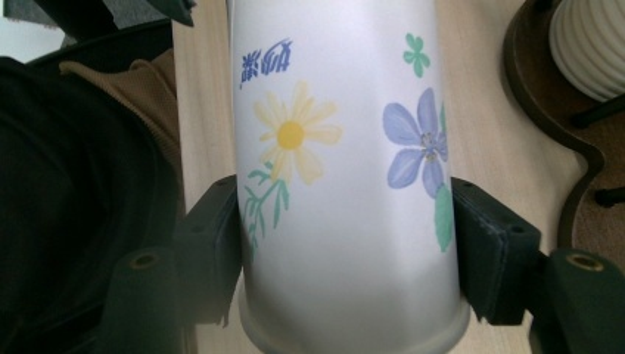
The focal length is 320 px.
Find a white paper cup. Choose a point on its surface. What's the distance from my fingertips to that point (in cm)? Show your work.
Where the fingertips would meet: pixel (337, 195), depth ≈ 11.2 cm
White paper cup: pixel (353, 291), depth ≈ 5.5 cm
Forward = object depth − fingertip depth = 5.5 − 11.2 = -5.7 cm
Right of the fingertips ≈ -0.2 cm
Down from the fingertips ≈ 1.3 cm
Total distance = √(forward² + right² + down²) = √((-5.7)² + (-0.2)² + 1.3²) = 5.8 cm
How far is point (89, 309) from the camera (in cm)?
19.4
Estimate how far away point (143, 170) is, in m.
0.247
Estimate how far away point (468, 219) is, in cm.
7.0
